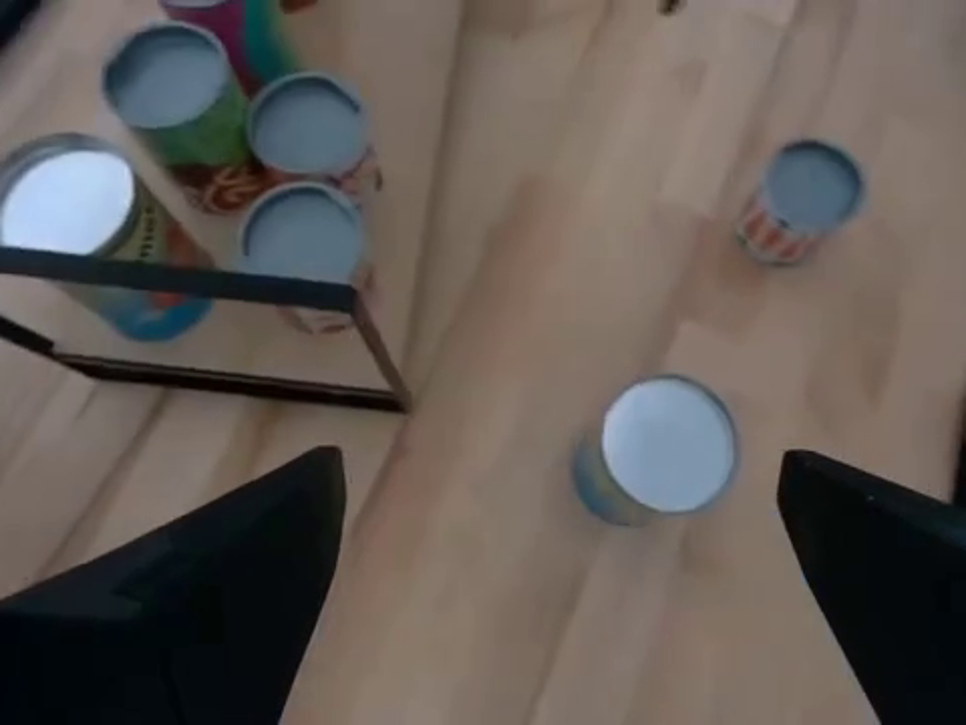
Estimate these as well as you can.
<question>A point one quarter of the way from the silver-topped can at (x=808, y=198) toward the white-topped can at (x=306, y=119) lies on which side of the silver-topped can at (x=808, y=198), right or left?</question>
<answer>left</answer>
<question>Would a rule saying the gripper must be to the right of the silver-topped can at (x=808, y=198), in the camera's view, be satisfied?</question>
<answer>no</answer>
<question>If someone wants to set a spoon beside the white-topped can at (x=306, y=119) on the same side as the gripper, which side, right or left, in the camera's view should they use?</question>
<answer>right</answer>
